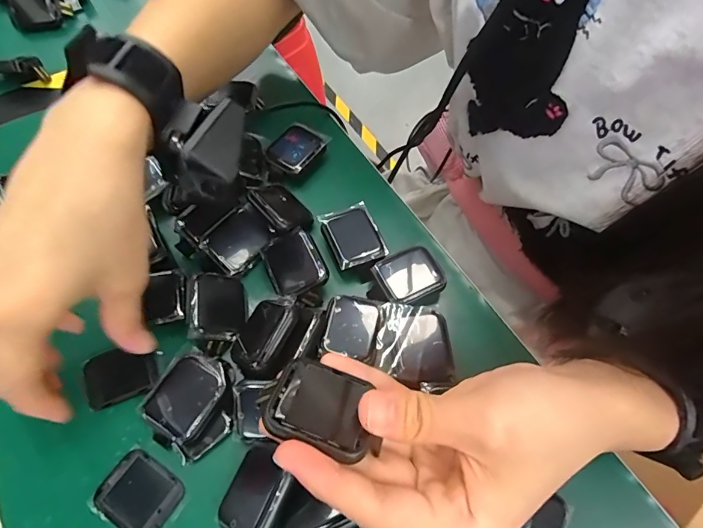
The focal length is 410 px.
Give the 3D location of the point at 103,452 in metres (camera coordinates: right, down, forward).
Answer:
(-0.139, 0.106, 0.232)

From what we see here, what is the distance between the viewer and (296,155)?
31.6 cm

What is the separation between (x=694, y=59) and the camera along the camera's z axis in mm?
170

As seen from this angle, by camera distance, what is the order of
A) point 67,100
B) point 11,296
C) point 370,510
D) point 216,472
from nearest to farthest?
1. point 370,510
2. point 11,296
3. point 67,100
4. point 216,472

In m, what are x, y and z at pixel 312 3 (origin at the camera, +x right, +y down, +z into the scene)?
(-0.028, -0.185, 0.298)

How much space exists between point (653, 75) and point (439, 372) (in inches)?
6.99

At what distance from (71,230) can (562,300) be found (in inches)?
11.77

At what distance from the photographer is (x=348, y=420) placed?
163 mm

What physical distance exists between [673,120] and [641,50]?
3.5 cm

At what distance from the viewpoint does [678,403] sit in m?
0.190

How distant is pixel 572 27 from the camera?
0.631 feet

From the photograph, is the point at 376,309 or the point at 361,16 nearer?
the point at 376,309

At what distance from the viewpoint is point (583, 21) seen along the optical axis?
188 mm

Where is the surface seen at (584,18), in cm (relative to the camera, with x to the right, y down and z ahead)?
(10.5, -11.0, 18.7)

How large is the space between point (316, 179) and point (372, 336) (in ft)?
0.449

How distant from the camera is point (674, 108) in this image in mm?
186

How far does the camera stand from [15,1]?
15.54 inches

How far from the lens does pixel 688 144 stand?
188mm

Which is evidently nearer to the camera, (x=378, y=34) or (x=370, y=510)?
(x=370, y=510)

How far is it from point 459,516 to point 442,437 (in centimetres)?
2.7

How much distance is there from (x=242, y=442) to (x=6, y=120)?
1.096 feet

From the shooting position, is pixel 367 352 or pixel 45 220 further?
pixel 367 352

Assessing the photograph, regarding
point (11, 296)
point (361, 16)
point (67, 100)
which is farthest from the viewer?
point (361, 16)
